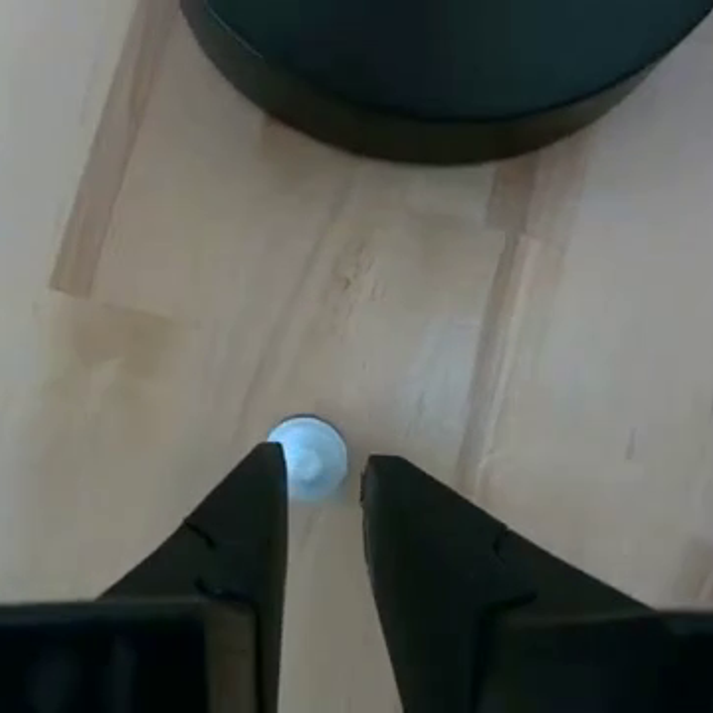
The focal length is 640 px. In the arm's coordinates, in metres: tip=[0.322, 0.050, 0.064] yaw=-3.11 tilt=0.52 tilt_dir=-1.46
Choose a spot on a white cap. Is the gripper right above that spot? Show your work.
White cap: pixel (309, 440)
Spot straight below the gripper: (324, 474)
Error right in the image: about -0.004 m
Error up in the image: about 0.008 m
Image right, in the arm's axes = (cos(yaw), sin(yaw)) = (cos(-3.11), sin(-3.11)) = (-1.000, -0.032)
Image up, in the arm's axes = (-sin(yaw), cos(yaw)) = (0.032, -1.000)
Move = error right * image right + error up * image up = -0.004 * (-1.000, -0.032) + 0.008 * (0.032, -1.000) = (0.004, -0.008) m
Target = tip + move = (0.322, 0.050) + (0.004, -0.008) = (0.326, 0.042) m
Length of the move = sqrt(0.004^2 + (-0.008)^2) = 0.009 m
Lined up (within 0.02 m)? 0.009 < 0.02, so yes
